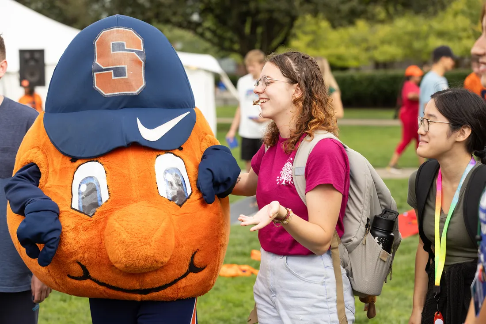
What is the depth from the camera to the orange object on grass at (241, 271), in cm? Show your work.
Edge pixels: (220, 270), (258, 270)
Physical span across the view: about 37.0 cm
Span in pixels = 258 - 220 = 38 px
Focal length: about 590 px
Distance = focal length * physical span / span in pixels = 590 * 37.0 / 38 = 574.5 cm
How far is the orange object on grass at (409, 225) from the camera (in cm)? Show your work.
Edge pixels: (404, 212), (411, 236)
Physical span across the view: about 30.4 cm
Span in pixels = sqrt((411 - 404)^2 + (236 - 212)^2) = 25 px
Distance = focal length * physical span / span in pixels = 590 * 30.4 / 25 = 717.4 cm
